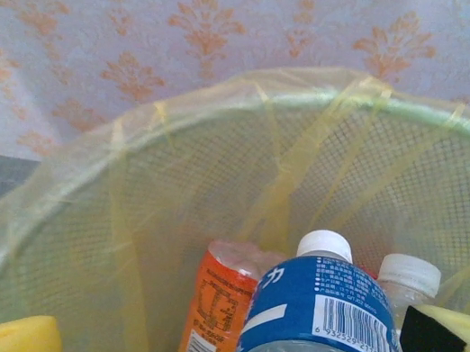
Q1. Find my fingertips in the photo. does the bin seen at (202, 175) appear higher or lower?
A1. higher

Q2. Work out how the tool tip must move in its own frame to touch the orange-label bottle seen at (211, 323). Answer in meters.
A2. left by 0.01 / down by 0.08 / forward by 0.08

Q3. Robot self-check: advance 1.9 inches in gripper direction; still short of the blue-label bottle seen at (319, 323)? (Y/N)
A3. N

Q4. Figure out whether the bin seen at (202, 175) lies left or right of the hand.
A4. left

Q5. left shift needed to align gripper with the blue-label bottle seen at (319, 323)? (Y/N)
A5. N

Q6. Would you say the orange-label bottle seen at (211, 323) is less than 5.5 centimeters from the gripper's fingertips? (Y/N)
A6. N

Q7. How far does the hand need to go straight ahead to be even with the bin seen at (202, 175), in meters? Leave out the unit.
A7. 0.08

